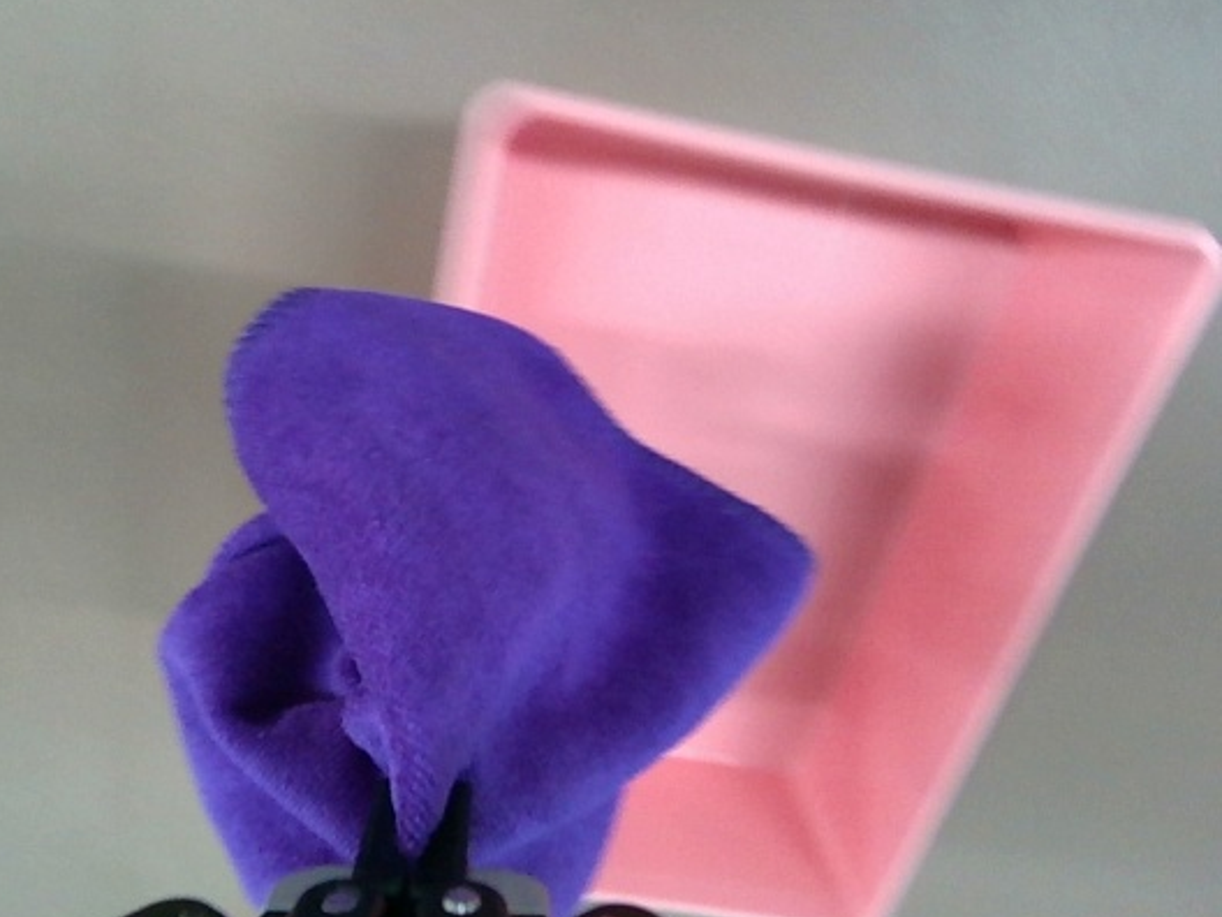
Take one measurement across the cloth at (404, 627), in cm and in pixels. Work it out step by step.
Physical size ≈ 12.0 cm
Endpoints: (232, 857), (585, 387)
Size in pixels = √((585 - 232)² + (857 - 387)²) = 588 px
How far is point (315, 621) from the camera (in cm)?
16.2
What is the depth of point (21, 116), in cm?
36.2
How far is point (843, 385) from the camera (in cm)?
40.6
